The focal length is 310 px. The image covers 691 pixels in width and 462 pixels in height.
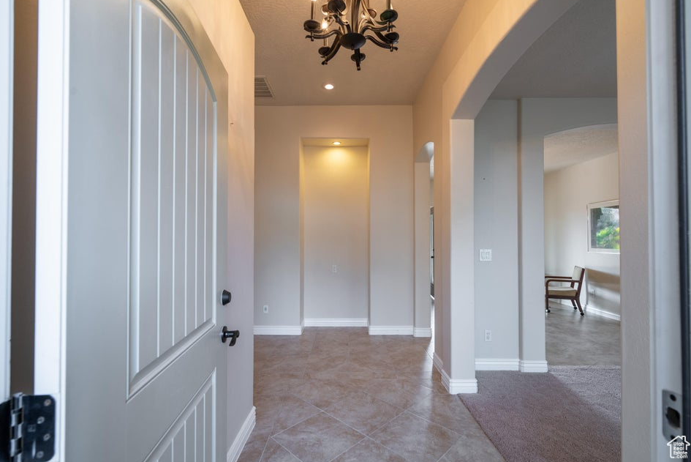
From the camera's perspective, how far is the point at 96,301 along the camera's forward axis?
0.53m

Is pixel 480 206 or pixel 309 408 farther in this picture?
pixel 480 206

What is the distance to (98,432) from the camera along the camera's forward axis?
1.74 feet

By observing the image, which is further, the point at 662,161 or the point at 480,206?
the point at 480,206

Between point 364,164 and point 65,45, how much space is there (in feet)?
14.6

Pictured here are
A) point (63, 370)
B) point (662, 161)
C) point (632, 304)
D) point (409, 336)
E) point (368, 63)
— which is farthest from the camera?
point (409, 336)

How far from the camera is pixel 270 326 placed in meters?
4.18

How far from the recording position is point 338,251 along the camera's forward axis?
15.6 feet

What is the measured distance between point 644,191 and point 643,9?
19.0 inches

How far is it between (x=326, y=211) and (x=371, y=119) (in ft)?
4.88

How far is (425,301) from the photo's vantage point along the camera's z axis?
13.4 ft

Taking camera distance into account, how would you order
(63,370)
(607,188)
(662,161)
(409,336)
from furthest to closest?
(607,188) → (409,336) → (662,161) → (63,370)

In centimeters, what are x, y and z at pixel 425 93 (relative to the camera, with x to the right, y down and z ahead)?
(91, -157, 350)

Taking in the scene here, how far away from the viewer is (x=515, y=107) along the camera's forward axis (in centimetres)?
324

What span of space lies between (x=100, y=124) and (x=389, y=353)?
3.52m

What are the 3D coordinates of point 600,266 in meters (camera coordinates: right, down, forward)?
(4.63, 0.65, 5.58)

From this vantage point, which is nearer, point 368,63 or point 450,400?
point 450,400

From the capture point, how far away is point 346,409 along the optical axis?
2374 mm

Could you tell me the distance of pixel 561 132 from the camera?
10.9ft

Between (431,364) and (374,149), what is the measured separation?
2744 millimetres

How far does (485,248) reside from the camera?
3204 millimetres

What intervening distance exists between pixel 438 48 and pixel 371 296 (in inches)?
117

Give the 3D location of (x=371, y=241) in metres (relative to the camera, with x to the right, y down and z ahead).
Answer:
(0.35, 0.14, 4.21)
